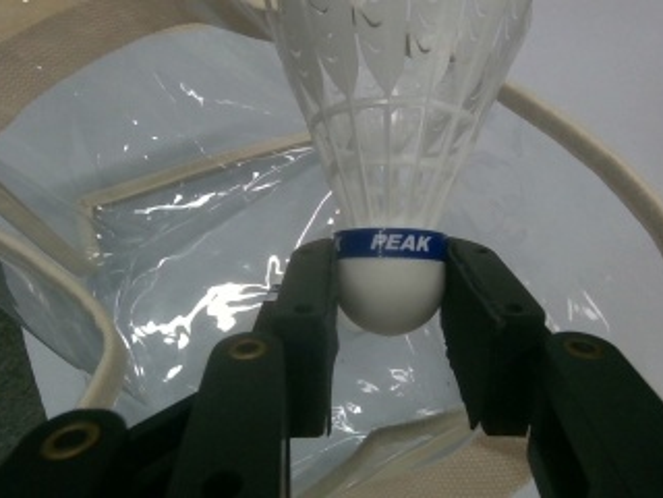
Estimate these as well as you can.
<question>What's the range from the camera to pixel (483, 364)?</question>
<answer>0.078 m</answer>
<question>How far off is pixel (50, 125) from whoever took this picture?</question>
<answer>0.319 m</answer>
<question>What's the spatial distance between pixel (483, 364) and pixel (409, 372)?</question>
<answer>0.251 m</answer>
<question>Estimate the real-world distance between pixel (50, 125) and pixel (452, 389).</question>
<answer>0.339 m</answer>
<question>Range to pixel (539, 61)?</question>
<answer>0.414 m</answer>
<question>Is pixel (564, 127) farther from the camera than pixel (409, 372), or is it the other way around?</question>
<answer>Pixel (409, 372)</answer>
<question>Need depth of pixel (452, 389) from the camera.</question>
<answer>0.320 m</answer>
